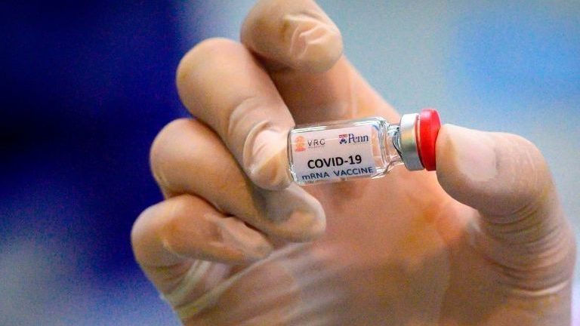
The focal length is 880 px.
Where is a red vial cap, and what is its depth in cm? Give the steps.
Location: (428, 136)
Opposite edges: (427, 170), (429, 109)
Apparent size = √((429 - 427)² + (170 - 109)²) = 61 px
Actual size ≈ 1.4 cm
Depth = focal length · actual size / apparent size = 880 · 1.4 / 61 = 20.2 cm
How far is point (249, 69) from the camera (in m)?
0.233
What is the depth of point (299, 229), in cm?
23.0
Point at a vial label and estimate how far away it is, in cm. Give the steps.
Location: (332, 154)
Opposite edges: (292, 159), (372, 149)
Apparent size = √((372 - 292)² + (159 - 149)²) = 81 px
Actual size ≈ 1.9 cm
Depth = focal length · actual size / apparent size = 880 · 1.9 / 81 = 20.6 cm
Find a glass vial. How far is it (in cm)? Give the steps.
Location: (362, 148)
Opposite edges: (289, 158), (436, 137)
Apparent size = √((436 - 289)² + (158 - 137)²) = 148 px
Actual size ≈ 3.5 cm
Depth = focal length · actual size / apparent size = 880 · 3.5 / 148 = 20.8 cm
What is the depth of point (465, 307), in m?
0.255
